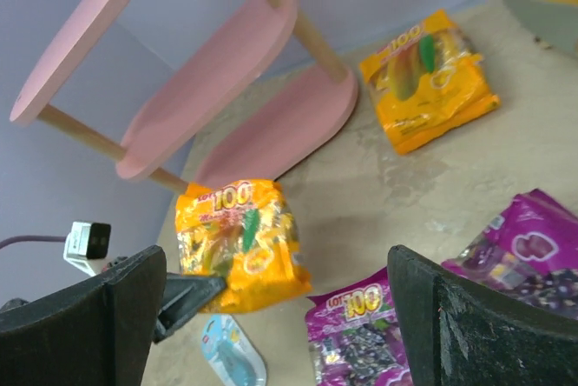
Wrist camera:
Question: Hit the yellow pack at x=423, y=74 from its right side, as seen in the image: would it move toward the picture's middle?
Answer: yes

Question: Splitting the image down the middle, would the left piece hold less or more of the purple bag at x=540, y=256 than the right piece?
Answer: less

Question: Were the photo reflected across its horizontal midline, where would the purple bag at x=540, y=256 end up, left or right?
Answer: right

